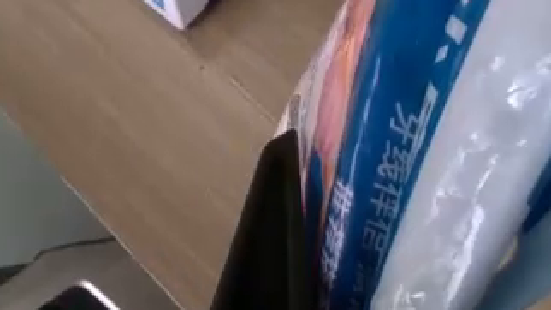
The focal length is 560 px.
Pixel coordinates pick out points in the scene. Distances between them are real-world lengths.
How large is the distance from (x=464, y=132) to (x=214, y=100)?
14.22 inches

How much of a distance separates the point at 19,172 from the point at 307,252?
4.088 feet

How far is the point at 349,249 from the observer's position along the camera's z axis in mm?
77

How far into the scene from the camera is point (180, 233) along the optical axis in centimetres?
37.8

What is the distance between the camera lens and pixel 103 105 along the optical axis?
1.364 ft

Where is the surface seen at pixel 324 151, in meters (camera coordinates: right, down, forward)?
(0.008, -0.001, 0.095)

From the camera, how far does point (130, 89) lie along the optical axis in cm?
41.8

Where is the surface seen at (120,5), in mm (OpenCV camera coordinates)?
(-121, -116, 446)

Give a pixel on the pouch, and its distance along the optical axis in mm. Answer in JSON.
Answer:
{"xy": [505, 137], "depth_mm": 55}

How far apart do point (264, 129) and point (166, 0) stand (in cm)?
11.5

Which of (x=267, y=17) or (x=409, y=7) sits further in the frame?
(x=267, y=17)

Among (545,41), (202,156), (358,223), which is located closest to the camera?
(545,41)

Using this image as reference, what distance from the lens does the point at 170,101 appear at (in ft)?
1.355

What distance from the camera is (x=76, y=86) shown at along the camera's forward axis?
1.386 ft

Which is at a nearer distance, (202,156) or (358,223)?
(358,223)

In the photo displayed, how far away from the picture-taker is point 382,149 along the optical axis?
0.235ft

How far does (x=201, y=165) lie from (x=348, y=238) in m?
0.323

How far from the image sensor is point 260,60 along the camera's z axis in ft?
1.382
